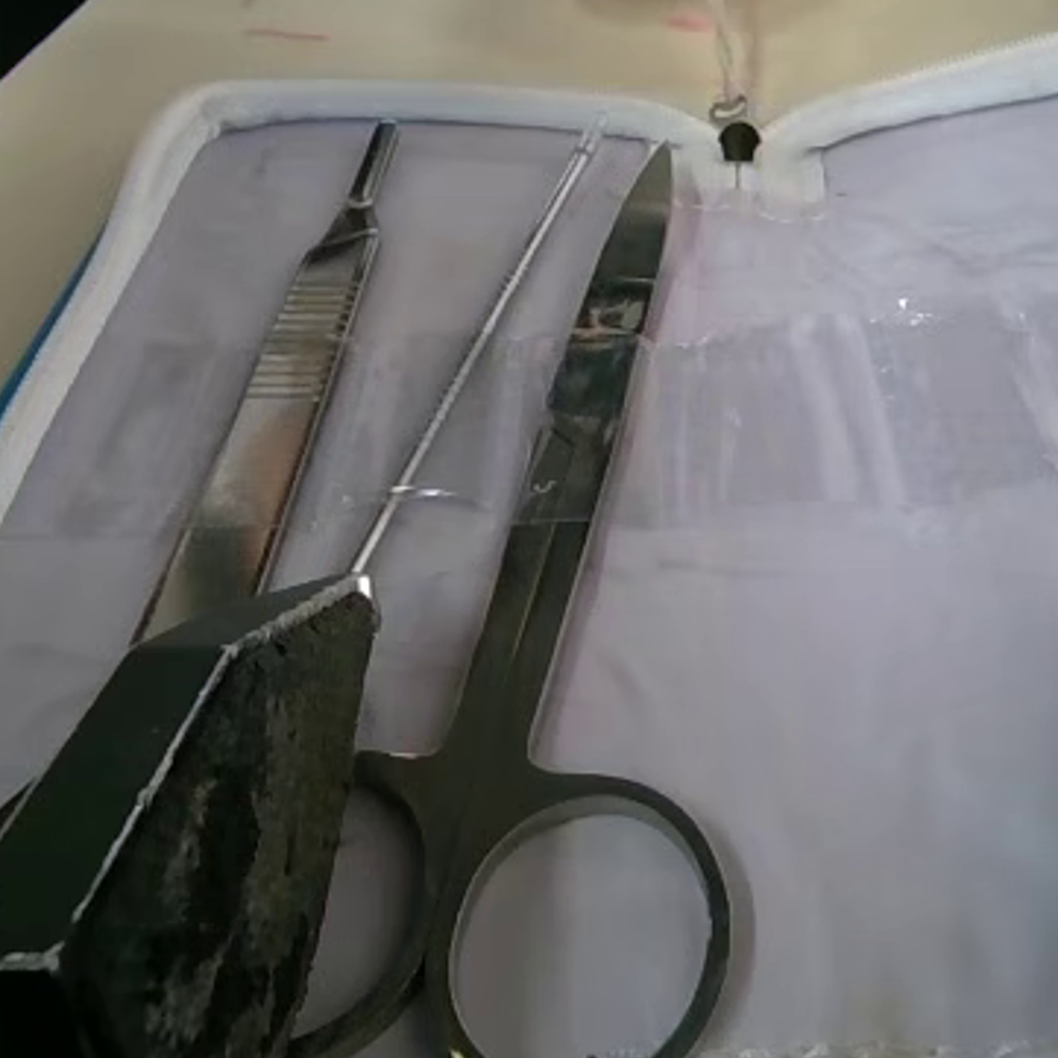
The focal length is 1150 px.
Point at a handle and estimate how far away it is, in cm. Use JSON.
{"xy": [572, 798], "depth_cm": 9.6}
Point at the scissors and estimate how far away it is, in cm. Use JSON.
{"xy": [473, 798], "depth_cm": 9.6}
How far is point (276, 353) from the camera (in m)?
0.14
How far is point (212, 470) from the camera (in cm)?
12.2
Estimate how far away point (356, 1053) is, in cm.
8.4
